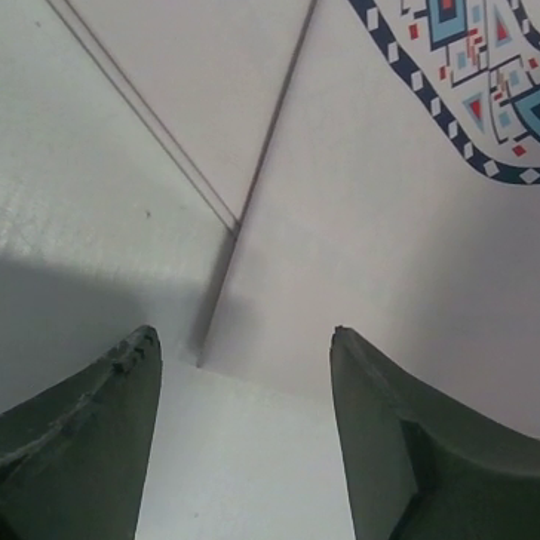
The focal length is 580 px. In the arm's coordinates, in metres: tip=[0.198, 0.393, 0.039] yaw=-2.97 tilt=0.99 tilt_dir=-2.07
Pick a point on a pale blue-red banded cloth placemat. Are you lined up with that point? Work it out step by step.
Pale blue-red banded cloth placemat: at (471, 254)
Where the gripper would land if it went straight down: (198, 327)
Error right in the picture ~ 0.150 m
Error up in the picture ~ 0.007 m
Picture right, in the arm's axes = (cos(yaw), sin(yaw)) = (cos(-2.97), sin(-2.97)) = (-0.985, -0.171)
Picture up, in the arm's axes = (-sin(yaw), cos(yaw)) = (0.171, -0.985)
Move = error right * picture right + error up * picture up = 0.150 * (-0.985, -0.171) + 0.007 * (0.171, -0.985) = (-0.147, -0.033) m
New position = tip + move = (0.198, 0.393) + (-0.147, -0.033) = (0.051, 0.360) m
Distance to move = sqrt((-0.147)**2 + (-0.033)**2) = 0.151 m
Lined up (within 0.02 m)? 0.151 >= 0.02, so no
